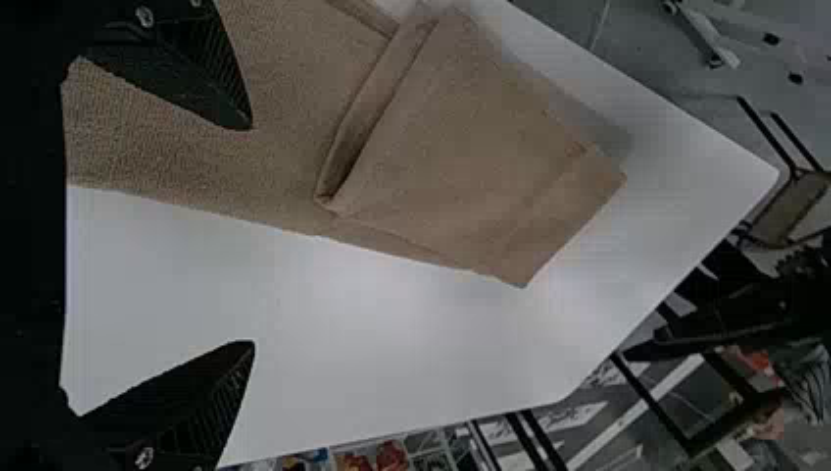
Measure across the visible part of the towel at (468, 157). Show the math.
Real size ≈ 17.8 cm
Opposite edges: (403, 240), (534, 76)
Size in the image = sqrt((534 - 403)^2 + (240 - 76)^2) = 210 px
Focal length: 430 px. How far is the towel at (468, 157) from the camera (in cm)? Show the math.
Distance = focal length * real size / size in the image = 430 * 17.8 / 210 = 36.4 cm
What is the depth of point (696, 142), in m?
0.508
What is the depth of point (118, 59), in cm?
14.1
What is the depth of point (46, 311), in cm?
8.7
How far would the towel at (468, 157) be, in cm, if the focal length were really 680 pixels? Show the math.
Distance = focal length * real size / size in the image = 680 * 17.8 / 210 = 57.6 cm
